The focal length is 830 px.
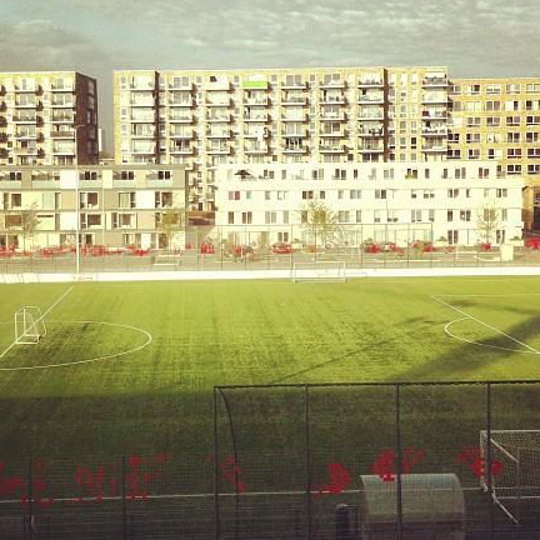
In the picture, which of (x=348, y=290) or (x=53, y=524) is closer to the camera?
(x=53, y=524)

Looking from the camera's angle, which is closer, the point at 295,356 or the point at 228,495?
the point at 228,495

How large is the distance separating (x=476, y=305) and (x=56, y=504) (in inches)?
1146

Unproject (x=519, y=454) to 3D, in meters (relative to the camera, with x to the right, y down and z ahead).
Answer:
(4.55, 3.36, 15.40)

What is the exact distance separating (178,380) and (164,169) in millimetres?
52386

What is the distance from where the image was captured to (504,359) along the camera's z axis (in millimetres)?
28641

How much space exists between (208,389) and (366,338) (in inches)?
379

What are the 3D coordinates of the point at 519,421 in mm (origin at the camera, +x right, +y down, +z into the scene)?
(6072, 3695, 20530)

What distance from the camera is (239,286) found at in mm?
48275

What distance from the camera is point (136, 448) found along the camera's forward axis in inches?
746

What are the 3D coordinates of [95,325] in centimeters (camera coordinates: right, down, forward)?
(-743, 237, 3546)

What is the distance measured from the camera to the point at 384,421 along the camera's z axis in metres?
20.7

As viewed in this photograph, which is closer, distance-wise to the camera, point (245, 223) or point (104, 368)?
point (104, 368)

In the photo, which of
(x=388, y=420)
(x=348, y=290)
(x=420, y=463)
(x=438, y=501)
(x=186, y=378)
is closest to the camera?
(x=438, y=501)

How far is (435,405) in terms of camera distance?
2211 centimetres

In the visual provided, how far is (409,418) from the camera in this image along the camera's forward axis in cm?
2107

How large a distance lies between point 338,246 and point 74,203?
25.6 metres

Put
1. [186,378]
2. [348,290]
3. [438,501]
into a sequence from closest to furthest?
[438,501] → [186,378] → [348,290]

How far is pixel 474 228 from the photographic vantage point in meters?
76.6

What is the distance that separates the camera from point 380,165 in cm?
7725

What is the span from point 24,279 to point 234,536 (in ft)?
132

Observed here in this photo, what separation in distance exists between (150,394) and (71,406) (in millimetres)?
2367

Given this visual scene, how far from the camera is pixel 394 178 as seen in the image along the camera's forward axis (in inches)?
3029
